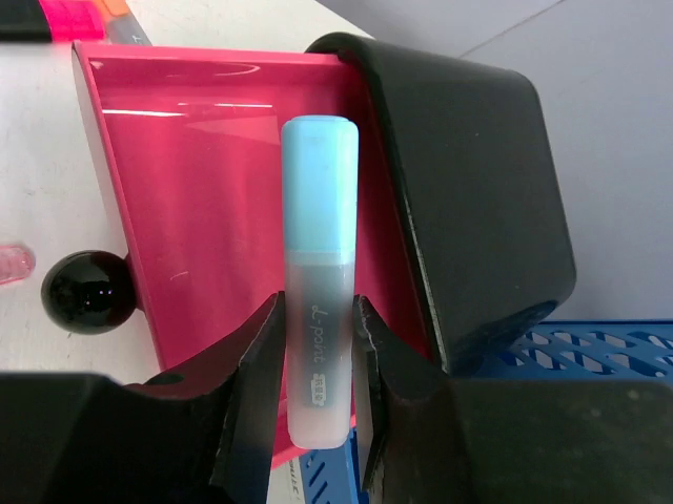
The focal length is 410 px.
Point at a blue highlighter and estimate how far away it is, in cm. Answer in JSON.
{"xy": [319, 142], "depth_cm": 12.0}
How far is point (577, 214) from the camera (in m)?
0.440
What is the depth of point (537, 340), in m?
0.339
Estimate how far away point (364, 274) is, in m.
0.218
